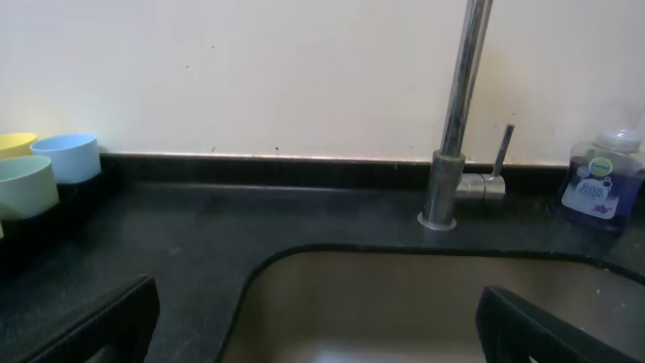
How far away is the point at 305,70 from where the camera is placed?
446mm

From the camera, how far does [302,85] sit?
45.5cm

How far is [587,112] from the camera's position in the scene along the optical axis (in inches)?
18.15

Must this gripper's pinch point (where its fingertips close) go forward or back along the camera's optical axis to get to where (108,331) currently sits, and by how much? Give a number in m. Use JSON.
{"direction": "back", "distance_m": 0.025}

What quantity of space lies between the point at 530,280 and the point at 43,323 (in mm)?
487

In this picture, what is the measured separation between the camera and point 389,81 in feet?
1.47

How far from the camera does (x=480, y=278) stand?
1.220 feet

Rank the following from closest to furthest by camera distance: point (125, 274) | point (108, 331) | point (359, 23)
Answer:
point (108, 331) → point (125, 274) → point (359, 23)

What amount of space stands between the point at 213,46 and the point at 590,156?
0.51 m

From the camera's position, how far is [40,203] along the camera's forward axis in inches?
14.76

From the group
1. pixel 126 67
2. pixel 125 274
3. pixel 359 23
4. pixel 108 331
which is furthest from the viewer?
pixel 126 67

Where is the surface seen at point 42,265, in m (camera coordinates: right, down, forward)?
(-0.297, 0.086, 0.350)

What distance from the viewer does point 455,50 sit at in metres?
0.43

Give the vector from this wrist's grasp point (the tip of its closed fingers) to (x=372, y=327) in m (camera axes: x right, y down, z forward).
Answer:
(0.051, 0.110, 0.226)

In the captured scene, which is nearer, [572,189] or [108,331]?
[108,331]

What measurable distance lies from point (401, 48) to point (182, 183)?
0.37 metres

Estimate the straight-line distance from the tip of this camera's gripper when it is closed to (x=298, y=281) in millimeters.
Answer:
275

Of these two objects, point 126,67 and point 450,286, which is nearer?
point 450,286

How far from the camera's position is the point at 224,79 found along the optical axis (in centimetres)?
45.5

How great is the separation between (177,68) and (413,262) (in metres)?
0.40

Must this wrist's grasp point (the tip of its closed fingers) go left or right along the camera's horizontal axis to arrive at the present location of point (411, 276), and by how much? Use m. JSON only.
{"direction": "right", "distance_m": 0.102}

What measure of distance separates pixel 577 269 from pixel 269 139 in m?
0.42

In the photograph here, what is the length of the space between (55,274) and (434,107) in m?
0.49

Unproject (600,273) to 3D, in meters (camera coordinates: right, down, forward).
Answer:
(0.311, 0.099, 0.365)

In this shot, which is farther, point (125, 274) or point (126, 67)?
point (126, 67)

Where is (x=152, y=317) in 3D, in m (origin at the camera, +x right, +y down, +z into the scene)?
(-0.048, 0.038, 0.094)

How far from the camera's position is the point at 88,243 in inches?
15.19
